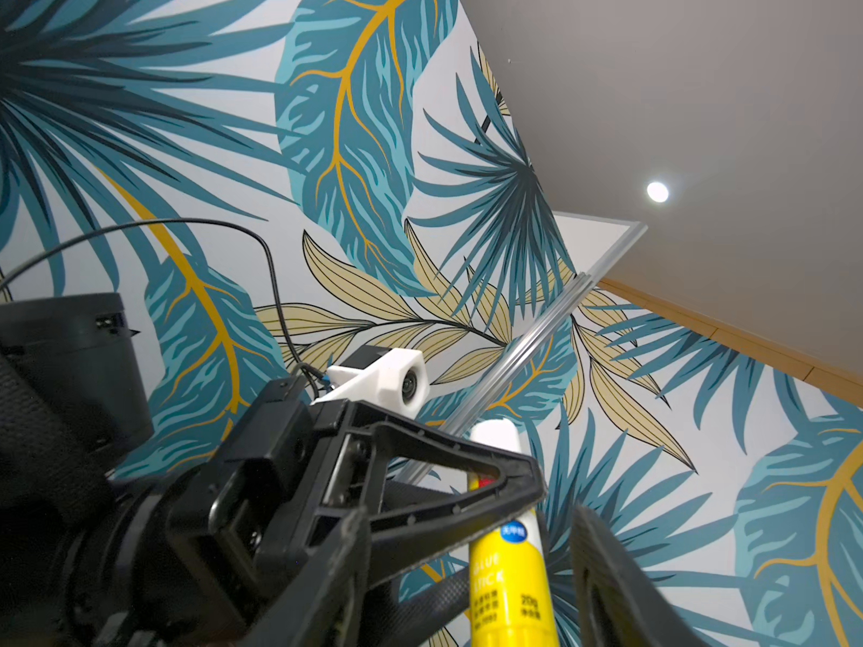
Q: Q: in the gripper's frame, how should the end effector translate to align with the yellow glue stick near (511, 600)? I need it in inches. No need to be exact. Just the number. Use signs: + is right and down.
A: 0, 1
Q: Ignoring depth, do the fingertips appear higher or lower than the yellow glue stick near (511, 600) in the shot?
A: higher
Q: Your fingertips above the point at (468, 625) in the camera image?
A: yes
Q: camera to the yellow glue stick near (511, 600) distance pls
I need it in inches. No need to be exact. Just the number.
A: 4
